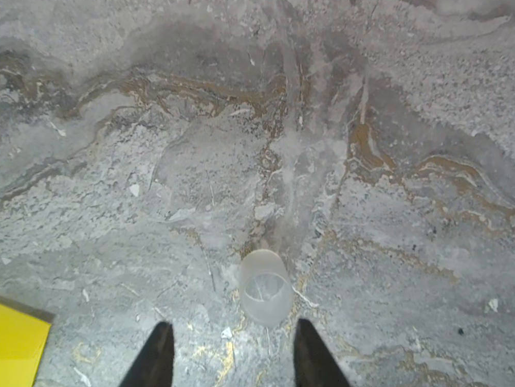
Input: State the distance between the gripper fingertips and the translucent plastic cap at column 265, row 294.
Options: 93 millimeters | 52 millimeters
Output: 93 millimeters
